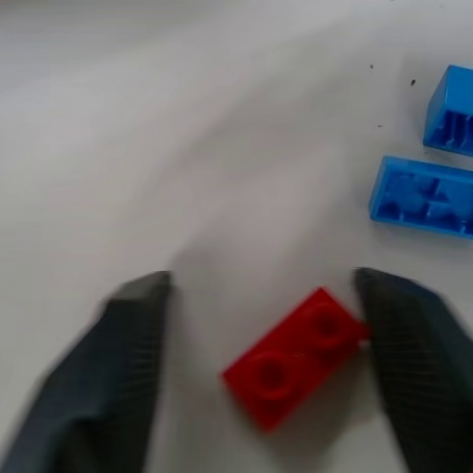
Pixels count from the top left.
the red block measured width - 0.6 in.
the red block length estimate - 1.2 in.
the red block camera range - 3.5 in.
